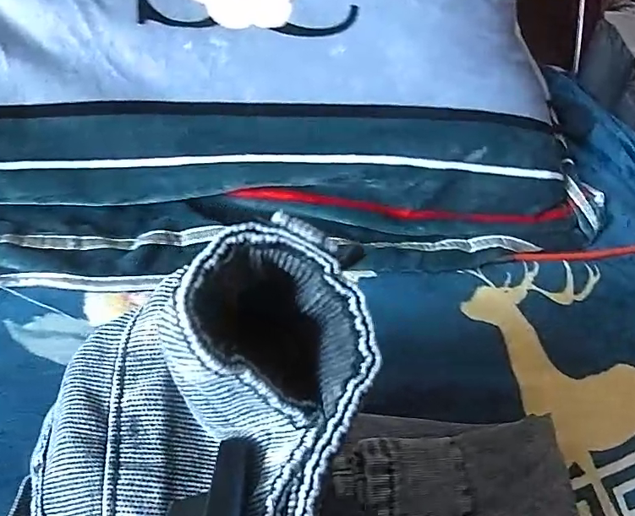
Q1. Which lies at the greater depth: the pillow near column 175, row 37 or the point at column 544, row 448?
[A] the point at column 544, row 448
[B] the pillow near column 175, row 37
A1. [B]

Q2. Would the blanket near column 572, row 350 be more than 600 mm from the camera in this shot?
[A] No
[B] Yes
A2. [A]

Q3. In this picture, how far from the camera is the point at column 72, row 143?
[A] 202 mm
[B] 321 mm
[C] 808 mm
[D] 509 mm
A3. [B]

